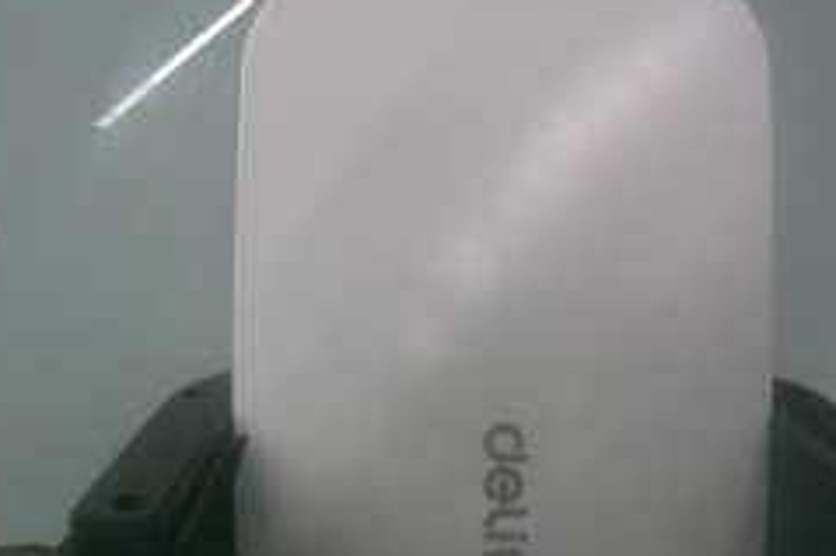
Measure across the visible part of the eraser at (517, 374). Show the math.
Real size ≈ 6.0 cm
Opposite edges: (236, 374), (771, 374)
Size in the image = 771 − 236 = 535 px
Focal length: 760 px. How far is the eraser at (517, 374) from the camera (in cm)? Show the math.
Depth = focal length × real size ÷ size in the image = 760 × 6.0 ÷ 535 = 8.5 cm
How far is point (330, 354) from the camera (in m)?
0.083
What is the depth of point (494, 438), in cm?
8.2
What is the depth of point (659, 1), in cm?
8.2
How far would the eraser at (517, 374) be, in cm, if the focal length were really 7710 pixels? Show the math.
Depth = focal length × real size ÷ size in the image = 7710 × 6.0 ÷ 535 = 86.5 cm
